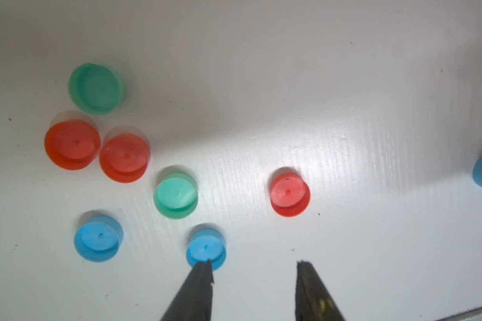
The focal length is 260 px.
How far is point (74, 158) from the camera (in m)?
0.150
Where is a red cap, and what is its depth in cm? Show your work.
Pixel: (73, 138)
Edges: (67, 121), (79, 169)
Apparent size = √((79 - 67)² + (169 - 121)²) = 49 px
True size ≈ 2.7 cm
Depth = focal length × true size / apparent size = 260 × 2.7 / 49 = 14.3 cm
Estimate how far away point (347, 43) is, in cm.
15.5
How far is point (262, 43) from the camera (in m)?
0.149
